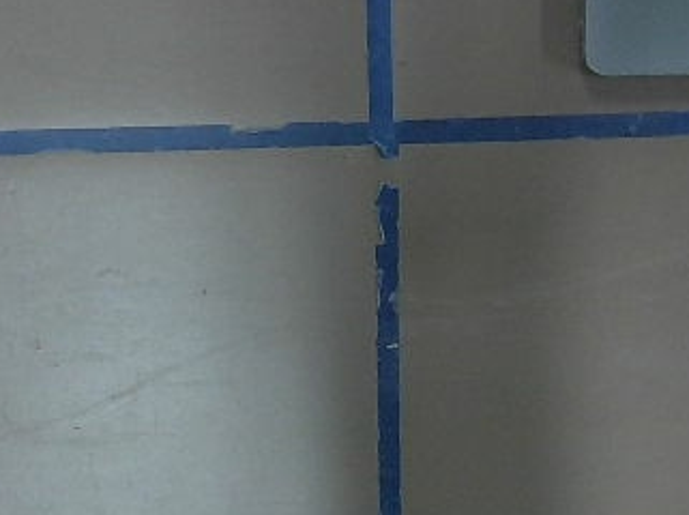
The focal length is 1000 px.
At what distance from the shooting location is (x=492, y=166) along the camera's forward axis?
42.8cm

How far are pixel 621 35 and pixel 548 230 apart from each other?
0.08 metres

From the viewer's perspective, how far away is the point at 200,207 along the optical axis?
1.389 ft

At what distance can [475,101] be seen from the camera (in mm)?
424

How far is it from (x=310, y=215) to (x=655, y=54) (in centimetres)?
15.5

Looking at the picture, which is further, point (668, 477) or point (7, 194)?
point (668, 477)

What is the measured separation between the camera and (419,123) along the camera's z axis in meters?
0.42

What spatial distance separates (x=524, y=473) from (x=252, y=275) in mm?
152

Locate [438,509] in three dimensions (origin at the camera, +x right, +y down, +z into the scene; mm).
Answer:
(43, 115, 446)

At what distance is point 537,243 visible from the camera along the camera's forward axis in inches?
17.04

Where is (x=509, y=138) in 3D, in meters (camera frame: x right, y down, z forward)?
(0.069, -0.049, 0.427)

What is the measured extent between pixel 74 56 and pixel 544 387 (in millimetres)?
245

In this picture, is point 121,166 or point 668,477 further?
point 668,477

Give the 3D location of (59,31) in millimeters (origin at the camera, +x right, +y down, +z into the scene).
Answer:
(-116, -92, 412)

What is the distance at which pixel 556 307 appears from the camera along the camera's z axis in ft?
1.43

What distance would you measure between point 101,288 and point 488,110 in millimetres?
180

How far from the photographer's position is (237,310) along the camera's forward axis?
16.92 inches

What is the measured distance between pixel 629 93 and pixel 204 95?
17.6 cm

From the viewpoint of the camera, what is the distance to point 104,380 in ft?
1.41

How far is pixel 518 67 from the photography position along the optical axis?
423 millimetres
